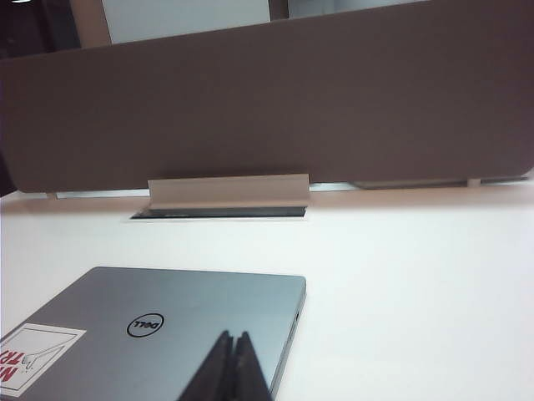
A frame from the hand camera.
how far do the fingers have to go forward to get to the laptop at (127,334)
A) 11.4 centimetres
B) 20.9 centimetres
B) 20.9 centimetres
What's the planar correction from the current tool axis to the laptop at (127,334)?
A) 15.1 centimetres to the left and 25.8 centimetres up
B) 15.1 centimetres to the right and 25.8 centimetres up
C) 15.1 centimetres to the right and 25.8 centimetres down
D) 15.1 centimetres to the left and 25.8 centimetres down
D) 15.1 centimetres to the left and 25.8 centimetres down
